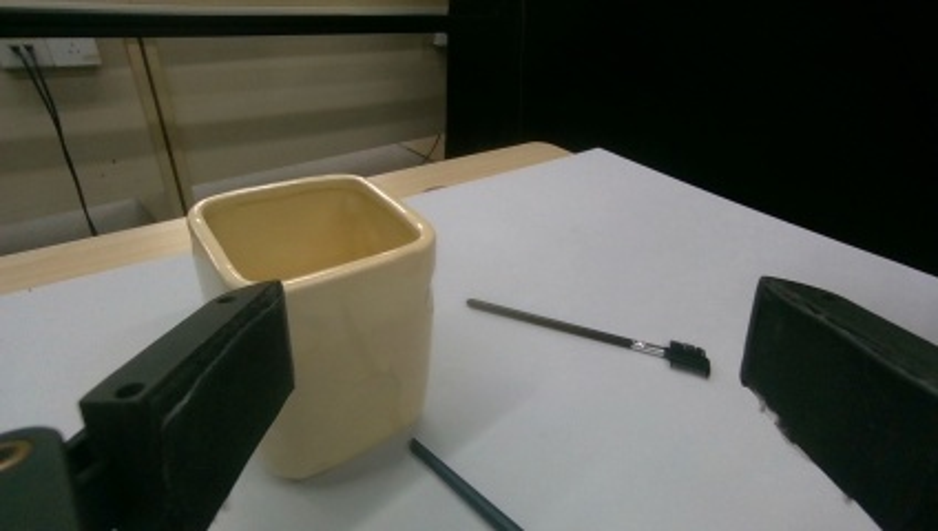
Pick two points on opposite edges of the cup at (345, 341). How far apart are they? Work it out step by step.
Physical size: about 12.8 cm
Opposite edges: (290, 183), (381, 442)
Size in pixels = sqrt((381 - 290)^2 + (442 - 183)^2) = 275 px
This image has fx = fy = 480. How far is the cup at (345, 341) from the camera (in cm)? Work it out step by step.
Depth = focal length * physical size / size in pixels = 480 * 12.8 / 275 = 22.3 cm
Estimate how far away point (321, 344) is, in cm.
17.3
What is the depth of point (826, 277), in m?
0.409
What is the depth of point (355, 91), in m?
1.545
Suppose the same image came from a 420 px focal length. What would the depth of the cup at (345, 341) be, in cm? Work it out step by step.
Depth = focal length * physical size / size in pixels = 420 * 12.8 / 275 = 19.5 cm
